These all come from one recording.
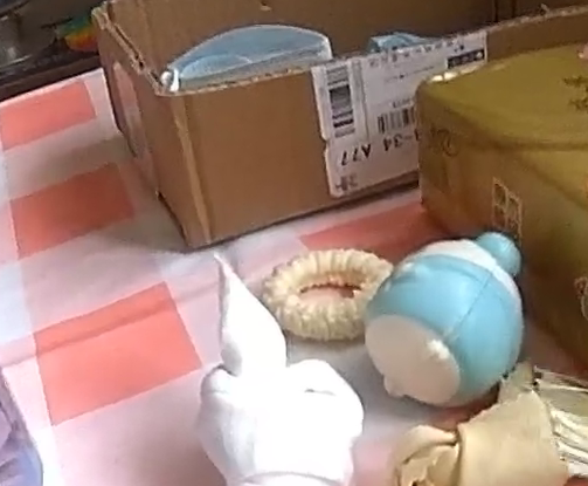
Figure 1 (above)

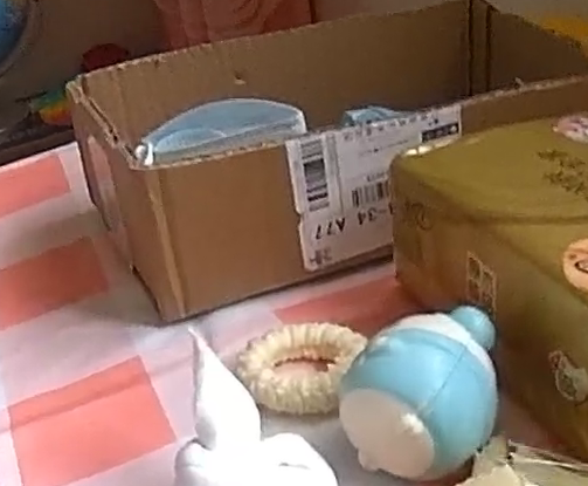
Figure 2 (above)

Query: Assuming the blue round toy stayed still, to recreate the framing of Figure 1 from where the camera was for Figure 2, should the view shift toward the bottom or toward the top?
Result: toward the bottom
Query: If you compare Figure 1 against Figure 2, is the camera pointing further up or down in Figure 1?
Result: down
